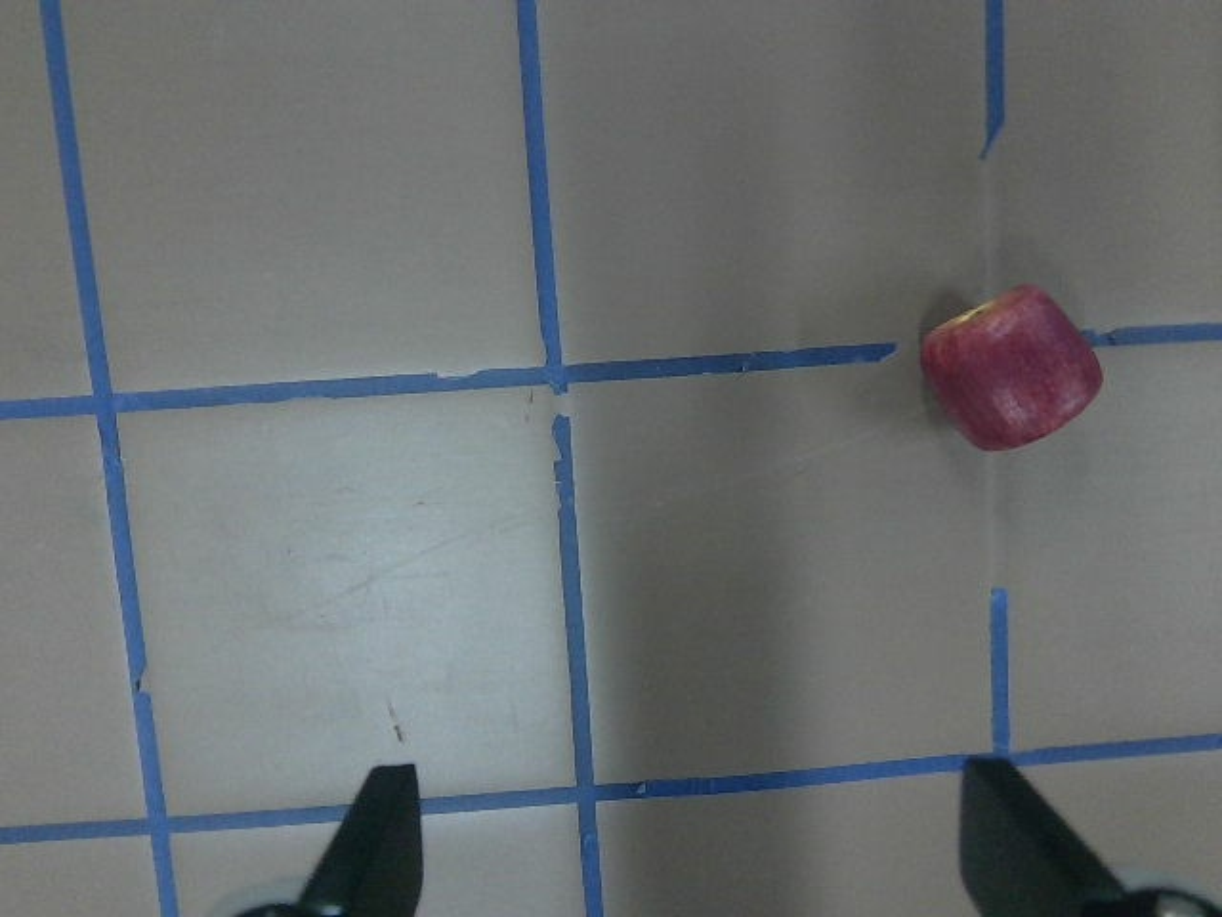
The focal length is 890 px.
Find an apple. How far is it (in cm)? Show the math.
Pixel: (1012, 371)
Edges: (981, 307), (1045, 435)
Size in pixels = sqrt((1045 - 981)^2 + (435 - 307)^2) = 143 px
Physical size: about 7.1 cm
Depth = focal length * physical size / size in pixels = 890 * 7.1 / 143 = 44.2 cm
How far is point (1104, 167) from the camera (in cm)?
46.3
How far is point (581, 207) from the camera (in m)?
0.457
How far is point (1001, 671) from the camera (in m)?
0.511
